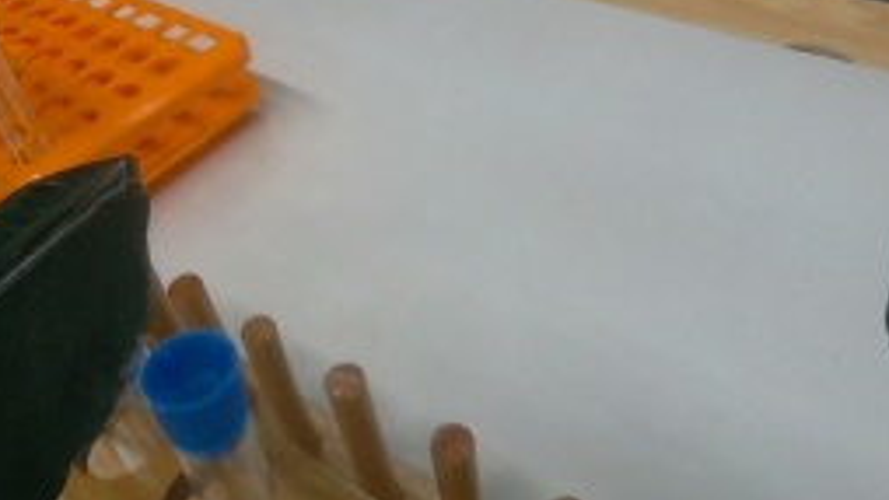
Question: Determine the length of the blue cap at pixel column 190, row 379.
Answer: ~0.022 metres.

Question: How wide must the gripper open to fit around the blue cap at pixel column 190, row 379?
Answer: ~0.014 metres.

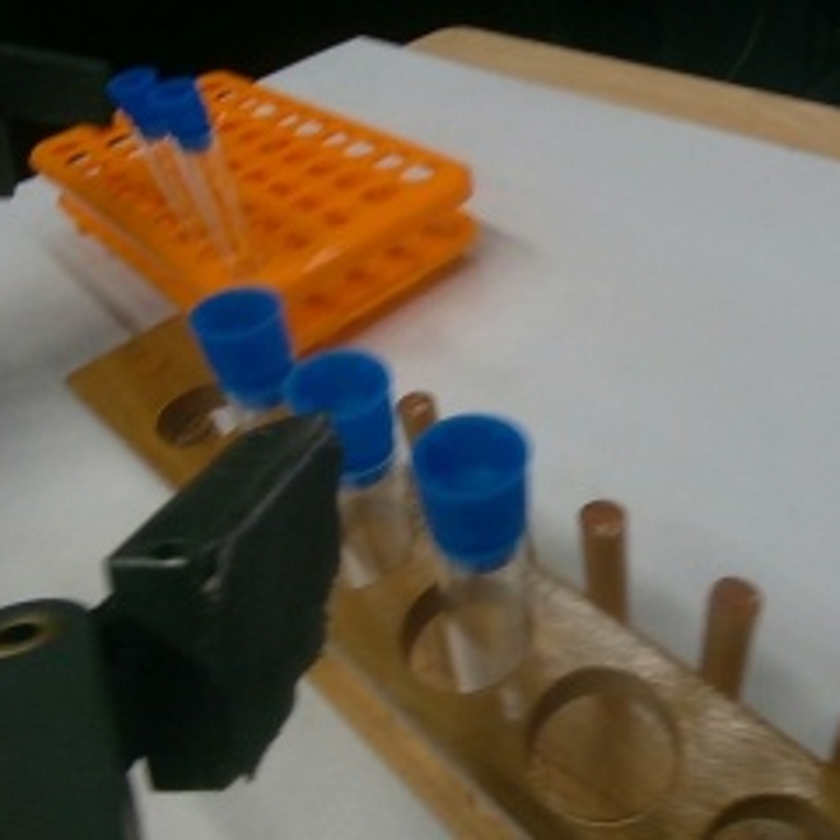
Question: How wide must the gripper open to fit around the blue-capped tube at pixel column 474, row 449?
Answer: ~0.013 metres.

